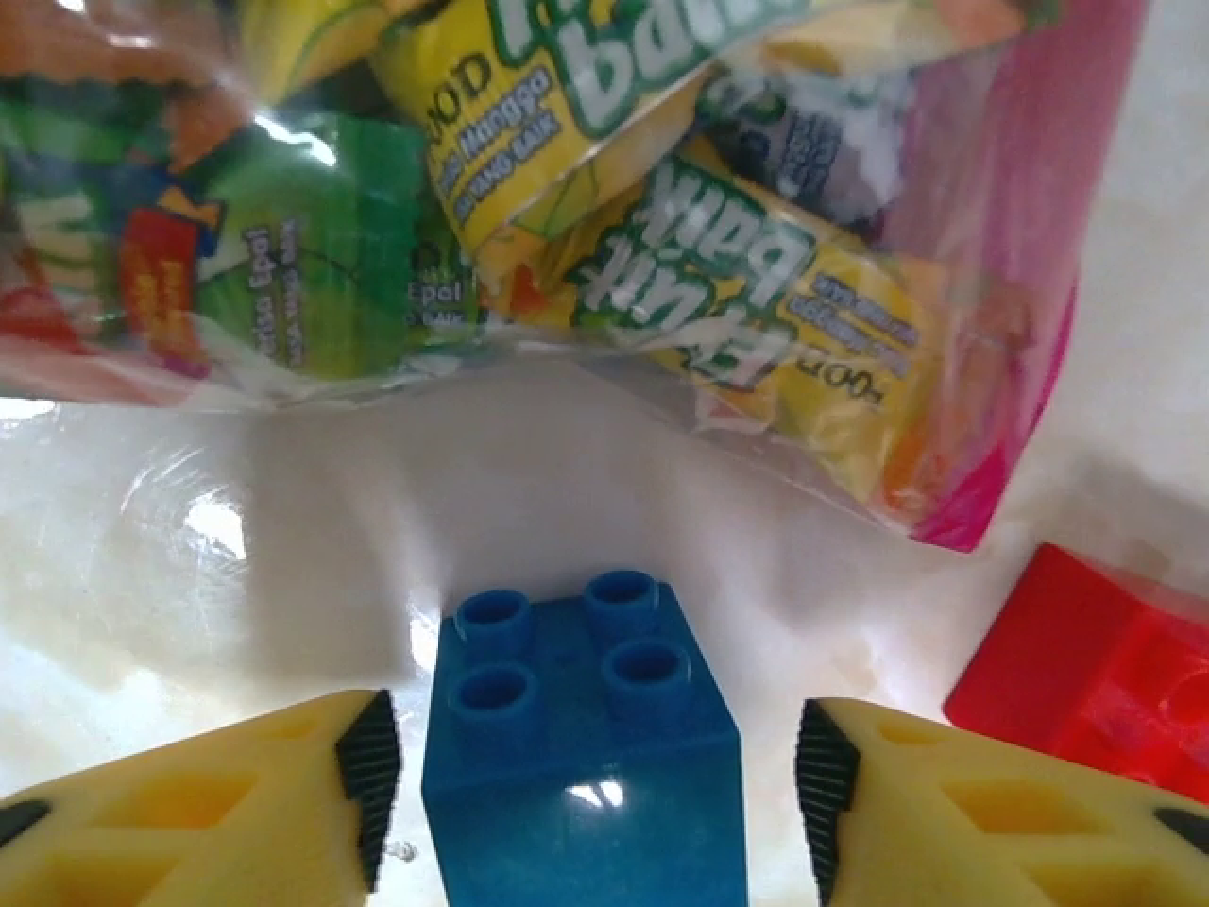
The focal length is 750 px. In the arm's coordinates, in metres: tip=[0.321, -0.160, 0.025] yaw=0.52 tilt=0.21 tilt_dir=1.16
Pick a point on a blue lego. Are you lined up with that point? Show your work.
Blue lego: pixel (577, 737)
Going straight down, the gripper lands at: (598, 731)
Offset right in the picture ≈ -0.005 m
Offset up in the picture ≈ 0.010 m
Picture right, in the arm's axes = (cos(yaw), sin(yaw)) = (cos(0.52), sin(0.52)) = (0.868, 0.497)
Picture up, in the arm's axes = (-sin(yaw), cos(yaw)) = (-0.497, 0.868)
Move = offset right * picture right + offset up * picture up = -0.005 * (0.868, 0.497) + 0.010 * (-0.497, 0.868) = (-0.009, 0.006) m
New position = tip + move = (0.321, -0.160) + (-0.009, 0.006) = (0.312, -0.154) m
Distance to move = sqrt((-0.009)^2 + 0.006^2) = 0.011 m
Lined up (within 0.02 m)? 0.011 < 0.02, so yes
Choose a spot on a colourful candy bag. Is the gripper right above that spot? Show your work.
Colourful candy bag: pixel (624, 208)
Going straight down, the gripper lands at: (598, 731)
Offset right in the picture ≈ -0.001 m
Offset up in the picture ≈ 0.063 m
Picture right, in the arm's axes = (cos(yaw), sin(yaw)) = (cos(0.52), sin(0.52)) = (0.868, 0.497)
Picture up, in the arm's axes = (-sin(yaw), cos(yaw)) = (-0.497, 0.868)
Move = offset right * picture right + offset up * picture up = -0.001 * (0.868, 0.497) + 0.063 * (-0.497, 0.868) = (-0.032, 0.054) m
New position = tip + move = (0.321, -0.160) + (-0.032, 0.054) = (0.289, -0.106) m
Distance to move = sqrt((-0.032)^2 + 0.054^2) = 0.063 m
Lined up (within 0.02 m)? 0.063 >= 0.02, so no
